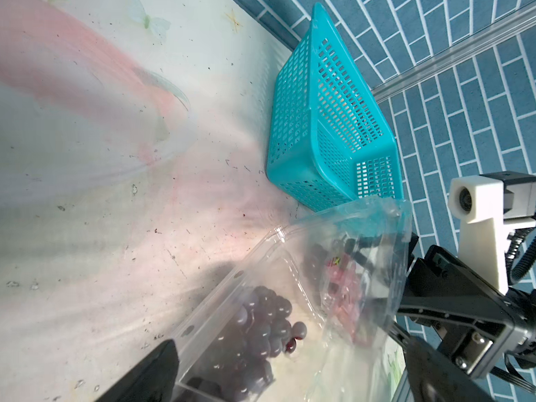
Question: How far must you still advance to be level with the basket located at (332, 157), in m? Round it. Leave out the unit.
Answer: 0.43

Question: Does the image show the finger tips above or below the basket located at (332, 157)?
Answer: below

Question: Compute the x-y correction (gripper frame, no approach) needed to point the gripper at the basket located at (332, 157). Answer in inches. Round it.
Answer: right by 3, then down by 2

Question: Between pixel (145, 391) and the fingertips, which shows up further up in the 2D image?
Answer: the fingertips

